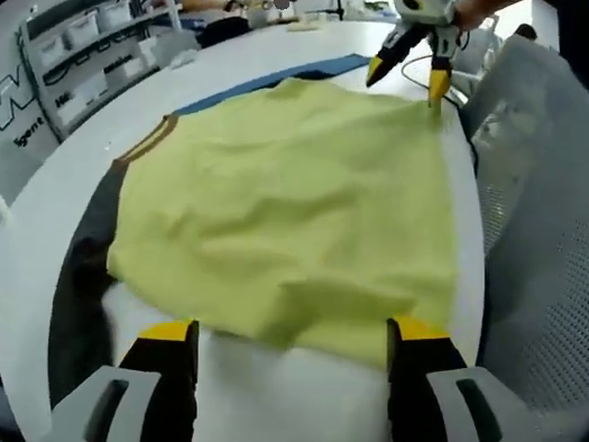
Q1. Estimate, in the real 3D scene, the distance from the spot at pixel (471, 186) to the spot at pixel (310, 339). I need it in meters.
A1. 0.193 meters or so.

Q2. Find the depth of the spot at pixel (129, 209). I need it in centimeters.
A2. Roughly 20.5 centimeters from the viewpoint.

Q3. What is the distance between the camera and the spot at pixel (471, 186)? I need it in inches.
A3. I'd say 7.0 inches.

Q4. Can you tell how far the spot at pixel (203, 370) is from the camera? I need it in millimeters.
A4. Maybe 113 millimeters.

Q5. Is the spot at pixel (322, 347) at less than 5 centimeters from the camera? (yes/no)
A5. No

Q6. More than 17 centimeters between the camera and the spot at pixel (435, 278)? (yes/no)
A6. No

